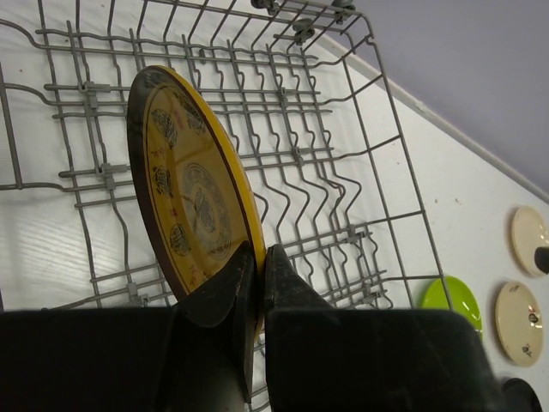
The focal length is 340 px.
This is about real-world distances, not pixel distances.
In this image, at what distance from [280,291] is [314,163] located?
1.258 ft

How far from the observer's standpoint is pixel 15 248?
0.913 feet

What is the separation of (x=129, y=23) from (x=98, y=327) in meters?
0.42

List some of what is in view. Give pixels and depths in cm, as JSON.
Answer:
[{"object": "patterned dark gold plate", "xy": [184, 198], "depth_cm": 20.2}]

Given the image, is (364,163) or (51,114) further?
(364,163)

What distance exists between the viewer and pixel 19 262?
10.94 inches

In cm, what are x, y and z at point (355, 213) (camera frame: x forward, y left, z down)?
(47.9, -11.2, 0.3)

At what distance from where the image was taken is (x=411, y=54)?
1.748 feet

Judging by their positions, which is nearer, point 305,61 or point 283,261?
point 283,261

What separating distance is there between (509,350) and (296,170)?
51.4 cm

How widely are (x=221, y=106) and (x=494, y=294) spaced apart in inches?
22.93

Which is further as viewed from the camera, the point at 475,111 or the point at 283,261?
the point at 475,111

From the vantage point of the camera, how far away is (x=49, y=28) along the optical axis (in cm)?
32.2

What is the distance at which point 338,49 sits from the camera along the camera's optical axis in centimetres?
52.7

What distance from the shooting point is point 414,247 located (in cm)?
52.8

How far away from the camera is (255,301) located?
0.400 feet

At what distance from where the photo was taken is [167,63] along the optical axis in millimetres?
380

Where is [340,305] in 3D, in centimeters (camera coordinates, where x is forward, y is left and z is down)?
(43.3, -8.1, 12.2)
